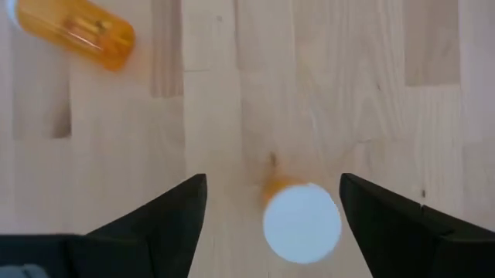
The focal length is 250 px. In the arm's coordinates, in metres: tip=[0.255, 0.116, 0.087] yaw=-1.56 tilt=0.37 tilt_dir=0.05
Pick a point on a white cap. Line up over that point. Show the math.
White cap: at (302, 218)
Where the gripper would land: (263, 164)
Gap right in the image: about 0.019 m
Gap up in the image: about -0.026 m
Image right, in the arm's axes = (cos(yaw), sin(yaw)) = (cos(-1.56), sin(-1.56)) = (0.011, -1.000)
Image up, in the arm's axes = (-sin(yaw), cos(yaw)) = (1.000, 0.011)
Move = gap right * image right + gap up * image up = 0.019 * (0.011, -1.000) + (-0.026) * (1.000, 0.011) = (-0.026, -0.019) m
Target = tip + move = (0.255, 0.116) + (-0.026, -0.019) = (0.229, 0.097) m
Distance to move = sqrt((-0.026)^2 + (-0.019)^2) = 0.032 m
Lined up before the move (within 0.02 m)? 0.032 >= 0.02, so no
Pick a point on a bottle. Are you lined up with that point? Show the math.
Bottle: at (71, 22)
Where the gripper would land: (263, 164)
Gap right in the image: about -0.148 m
Gap up in the image: about 0.110 m
Image right, in the arm's axes = (cos(yaw), sin(yaw)) = (cos(-1.56), sin(-1.56)) = (0.011, -1.000)
Image up, in the arm's axes = (-sin(yaw), cos(yaw)) = (1.000, 0.011)
Move = gap right * image right + gap up * image up = -0.148 * (0.011, -1.000) + 0.110 * (1.000, 0.011) = (0.108, 0.149) m
Target = tip + move = (0.255, 0.116) + (0.108, 0.149) = (0.363, 0.265) m
Distance to move = sqrt(0.108^2 + 0.149^2) = 0.184 m
Lined up (within 0.02 m)? 0.184 >= 0.02, so no
